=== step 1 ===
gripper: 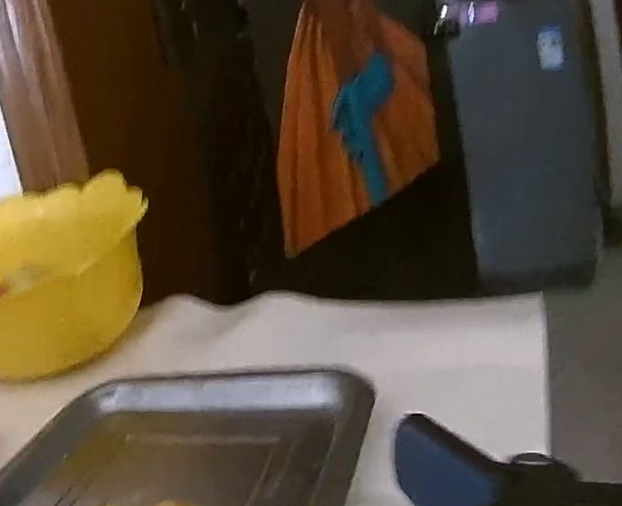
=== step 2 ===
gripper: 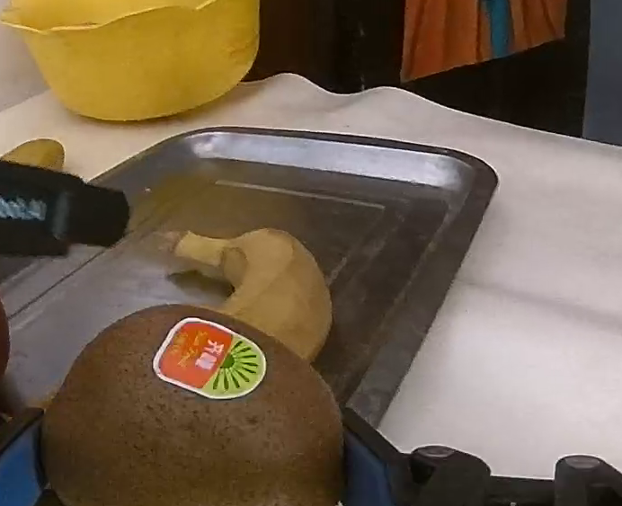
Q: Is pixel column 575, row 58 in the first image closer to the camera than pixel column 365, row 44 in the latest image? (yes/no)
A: No
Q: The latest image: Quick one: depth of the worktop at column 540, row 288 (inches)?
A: 11.1
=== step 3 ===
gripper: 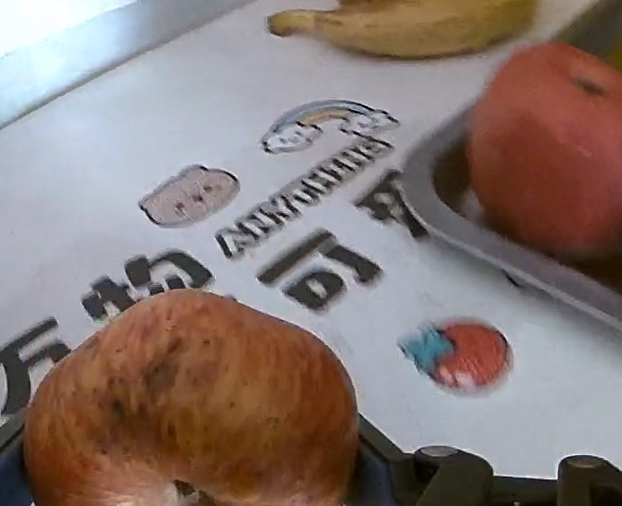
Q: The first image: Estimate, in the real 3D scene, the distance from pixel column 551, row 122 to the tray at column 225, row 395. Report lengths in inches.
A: 62.6
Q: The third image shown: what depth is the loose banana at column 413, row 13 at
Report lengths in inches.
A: 12.3
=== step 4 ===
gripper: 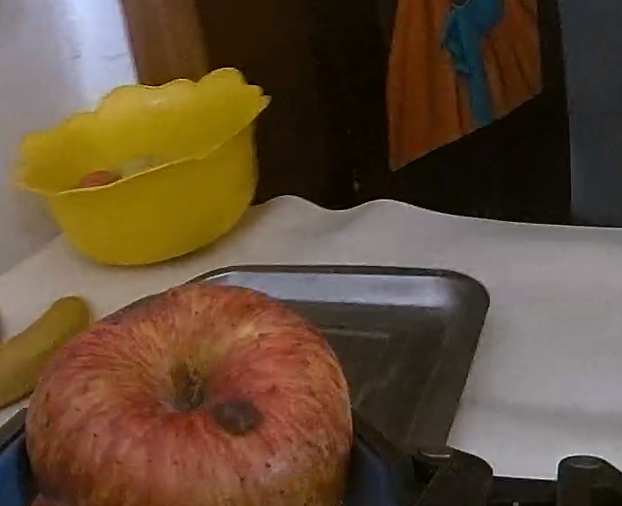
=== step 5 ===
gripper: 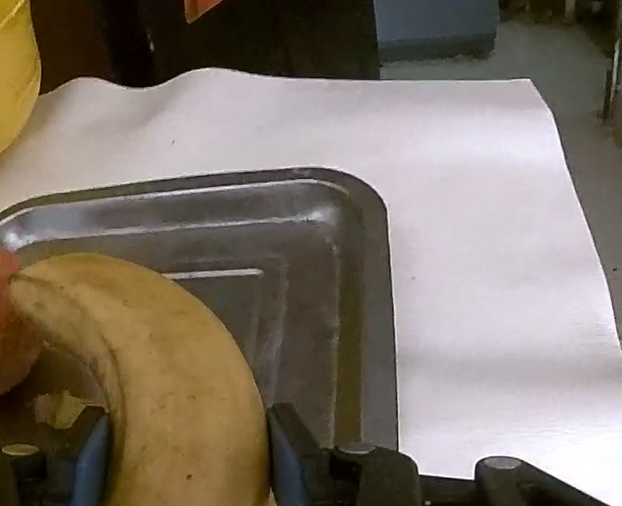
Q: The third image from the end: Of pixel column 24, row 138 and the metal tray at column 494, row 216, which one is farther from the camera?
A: pixel column 24, row 138
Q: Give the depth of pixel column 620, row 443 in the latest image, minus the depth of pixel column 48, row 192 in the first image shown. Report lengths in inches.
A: -15.3
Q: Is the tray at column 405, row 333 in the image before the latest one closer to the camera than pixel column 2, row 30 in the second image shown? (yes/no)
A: Yes
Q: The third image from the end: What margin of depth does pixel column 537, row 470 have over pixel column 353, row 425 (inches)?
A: 1.9
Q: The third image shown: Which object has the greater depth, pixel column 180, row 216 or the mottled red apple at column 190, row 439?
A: pixel column 180, row 216
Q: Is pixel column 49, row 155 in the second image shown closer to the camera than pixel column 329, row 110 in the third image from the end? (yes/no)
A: No
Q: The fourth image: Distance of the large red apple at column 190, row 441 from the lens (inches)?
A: 3.7
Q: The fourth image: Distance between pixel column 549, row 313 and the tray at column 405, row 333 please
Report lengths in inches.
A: 3.6
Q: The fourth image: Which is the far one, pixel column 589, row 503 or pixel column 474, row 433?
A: pixel column 474, row 433
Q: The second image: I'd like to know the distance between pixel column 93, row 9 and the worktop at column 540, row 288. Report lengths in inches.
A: 17.7
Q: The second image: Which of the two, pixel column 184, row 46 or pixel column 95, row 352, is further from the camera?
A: pixel column 184, row 46
